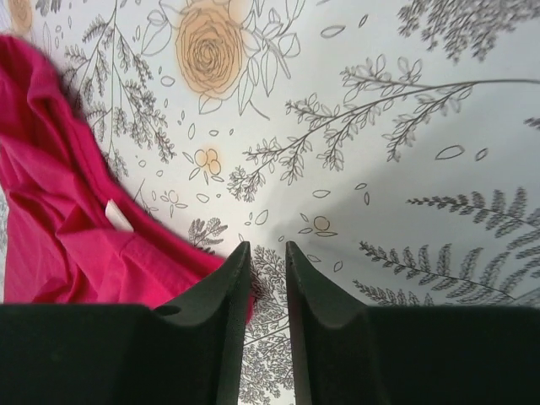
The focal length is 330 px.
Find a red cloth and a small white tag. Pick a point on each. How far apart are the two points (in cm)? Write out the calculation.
Red cloth: pixel (73, 231), depth: about 22.7 cm
Small white tag: pixel (113, 213), depth: about 21.6 cm
Offset in the image plane: about 3.6 cm
Depth offset = 22.7 - 21.6 = 1.1 cm
Total distance = sqrt(offset in the image plane^2 + depth offset^2) = sqrt(3.6^2 + 1.1^2) = 3.8 cm
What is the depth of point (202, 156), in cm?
17.1
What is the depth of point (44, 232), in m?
0.271
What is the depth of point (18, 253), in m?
0.354
